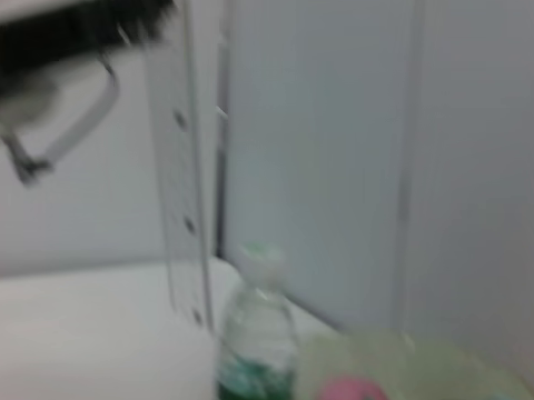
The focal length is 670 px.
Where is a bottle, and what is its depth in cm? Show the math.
Location: (257, 347)
Edges: (220, 346), (296, 353)
Apparent span = √((296 − 220)² + (353 − 346)²) = 76 px
True span ≈ 5.5 cm
Distance = focal length × true span ÷ apparent span = 670 × 5.5 ÷ 76 = 48.5 cm
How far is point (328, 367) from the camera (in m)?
0.651
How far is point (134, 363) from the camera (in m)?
0.700
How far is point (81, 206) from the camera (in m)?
0.971
